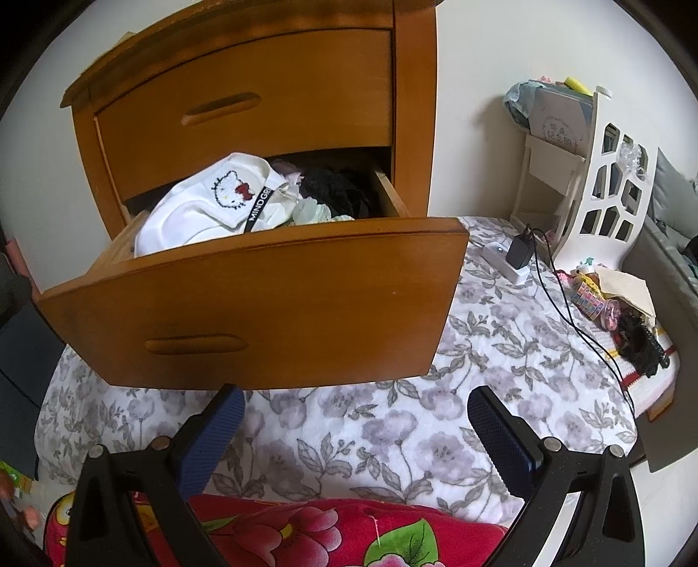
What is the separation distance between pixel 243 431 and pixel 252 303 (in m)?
0.244

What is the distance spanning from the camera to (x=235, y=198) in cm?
22.7

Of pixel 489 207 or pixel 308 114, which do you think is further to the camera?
pixel 489 207

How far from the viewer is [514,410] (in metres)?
0.308

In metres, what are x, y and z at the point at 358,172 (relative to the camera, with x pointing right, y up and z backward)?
(0.007, 0.191, -0.343)

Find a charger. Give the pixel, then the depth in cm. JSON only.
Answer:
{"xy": [515, 257], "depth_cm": 47.0}

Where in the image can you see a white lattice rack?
(611, 183)

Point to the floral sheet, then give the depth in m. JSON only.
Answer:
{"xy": [443, 414], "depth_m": 0.319}

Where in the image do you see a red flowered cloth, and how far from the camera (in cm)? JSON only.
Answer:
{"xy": [284, 532], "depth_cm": 10.3}

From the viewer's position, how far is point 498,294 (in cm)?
46.7

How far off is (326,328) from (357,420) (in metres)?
0.199

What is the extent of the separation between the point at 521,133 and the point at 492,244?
0.389 m

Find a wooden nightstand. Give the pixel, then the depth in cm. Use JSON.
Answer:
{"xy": [262, 87], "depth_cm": 19.8}

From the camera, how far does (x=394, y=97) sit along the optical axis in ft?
0.711

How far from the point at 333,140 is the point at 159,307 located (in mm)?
239

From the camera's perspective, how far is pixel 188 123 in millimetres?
207

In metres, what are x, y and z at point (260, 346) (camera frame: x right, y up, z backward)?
(-0.066, -0.028, -0.180)

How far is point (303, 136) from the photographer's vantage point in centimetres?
24.6

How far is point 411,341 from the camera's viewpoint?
0.625 feet

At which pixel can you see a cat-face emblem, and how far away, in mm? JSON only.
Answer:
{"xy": [230, 191], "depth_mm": 225}

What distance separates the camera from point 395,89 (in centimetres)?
20.9

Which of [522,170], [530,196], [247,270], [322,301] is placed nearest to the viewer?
[247,270]

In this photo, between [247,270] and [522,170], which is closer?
[247,270]
